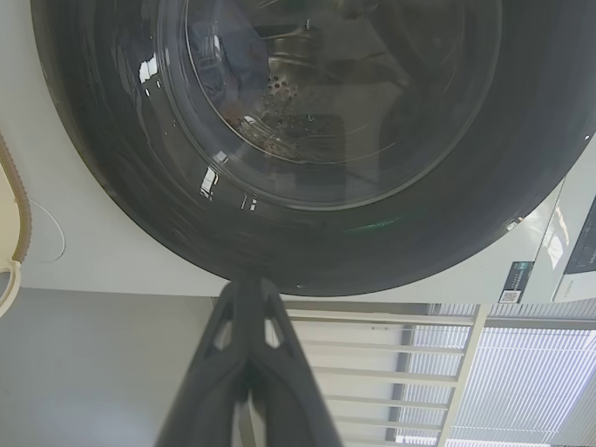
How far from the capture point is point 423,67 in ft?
1.261

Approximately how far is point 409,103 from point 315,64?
0.094 m

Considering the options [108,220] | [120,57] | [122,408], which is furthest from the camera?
[122,408]

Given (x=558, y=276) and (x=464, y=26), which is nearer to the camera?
(x=464, y=26)

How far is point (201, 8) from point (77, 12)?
0.342 ft

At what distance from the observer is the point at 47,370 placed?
664mm

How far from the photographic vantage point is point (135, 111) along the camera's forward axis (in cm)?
37.3

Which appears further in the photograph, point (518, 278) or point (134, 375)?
point (134, 375)

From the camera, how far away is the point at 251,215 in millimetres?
436

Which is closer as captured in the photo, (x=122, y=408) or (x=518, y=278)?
(x=518, y=278)

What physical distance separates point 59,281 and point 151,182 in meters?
0.260

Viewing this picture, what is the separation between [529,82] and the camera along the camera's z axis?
0.347 m

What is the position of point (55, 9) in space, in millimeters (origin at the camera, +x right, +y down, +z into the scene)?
(-194, -172, 318)

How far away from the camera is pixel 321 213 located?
0.438 m

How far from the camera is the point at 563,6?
308 millimetres

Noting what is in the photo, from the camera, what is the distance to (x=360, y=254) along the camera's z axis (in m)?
0.441

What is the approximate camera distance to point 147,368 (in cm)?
106.1

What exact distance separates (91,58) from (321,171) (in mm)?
238

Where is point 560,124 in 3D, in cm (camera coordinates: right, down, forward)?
(20.4, -7.8, 34.6)

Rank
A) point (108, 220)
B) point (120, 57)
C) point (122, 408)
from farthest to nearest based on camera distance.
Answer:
point (122, 408)
point (108, 220)
point (120, 57)

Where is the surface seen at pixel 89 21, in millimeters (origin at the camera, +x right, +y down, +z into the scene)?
(-169, -164, 326)

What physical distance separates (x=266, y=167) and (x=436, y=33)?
7.90 inches

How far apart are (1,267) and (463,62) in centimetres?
48.2
